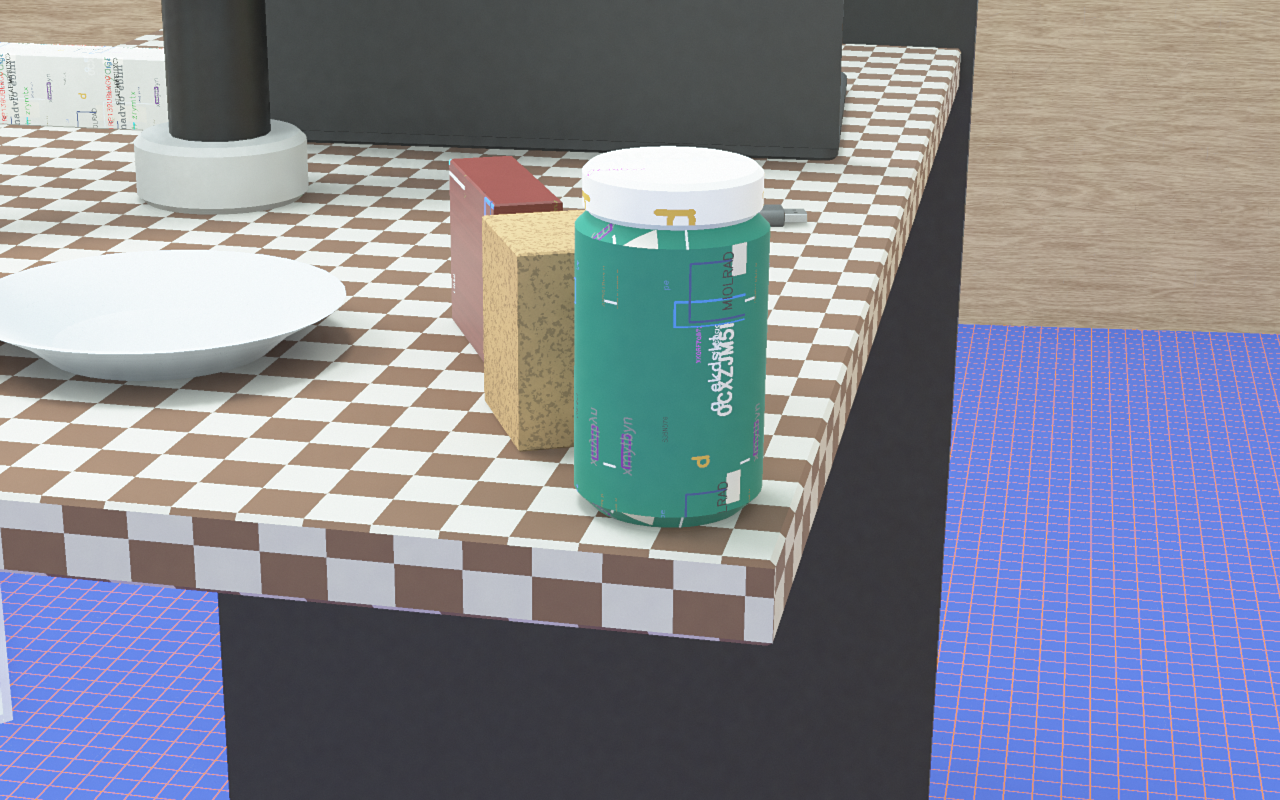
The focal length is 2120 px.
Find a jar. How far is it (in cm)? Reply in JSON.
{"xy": [670, 335], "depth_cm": 67.5}
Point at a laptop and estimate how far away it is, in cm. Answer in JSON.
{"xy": [562, 74], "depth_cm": 122.9}
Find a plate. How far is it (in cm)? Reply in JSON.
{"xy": [162, 311], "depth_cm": 92.0}
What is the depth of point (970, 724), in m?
2.57
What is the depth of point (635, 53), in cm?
121.6
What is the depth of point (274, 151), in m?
1.10
